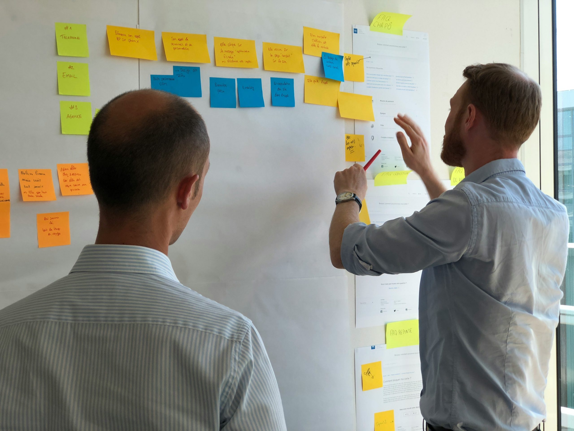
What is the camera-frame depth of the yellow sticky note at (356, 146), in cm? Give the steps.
Opposite edges: (355, 134), (355, 161)
True size across the line of sight: about 9.6 cm
Size in pixels = 161 - 134 = 27 px
Focal length: about 430 px
Depth = focal length * true size / size in pixels = 430 * 9.6 / 27 = 152.9 cm
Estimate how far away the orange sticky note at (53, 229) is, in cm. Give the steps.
Opposite edges: (53, 212), (53, 246)
True size across the line of sight: about 9.2 cm
Size in pixels = 246 - 212 = 34 px
Depth = focal length * true size / size in pixels = 430 * 9.2 / 34 = 116.4 cm
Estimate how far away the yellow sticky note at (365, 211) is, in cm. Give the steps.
Opposite edges: (363, 199), (368, 224)
True size across the line of sight: about 9.0 cm
Size in pixels = sqrt((368 - 363)^2 + (224 - 199)^2) = 25 px
Depth = focal length * true size / size in pixels = 430 * 9.0 / 25 = 154.8 cm
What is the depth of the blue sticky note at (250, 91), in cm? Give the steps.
Opposite edges: (250, 78), (250, 107)
True size across the line of sight: about 9.3 cm
Size in pixels = 107 - 78 = 29 px
Depth = focal length * true size / size in pixels = 430 * 9.3 / 29 = 137.9 cm
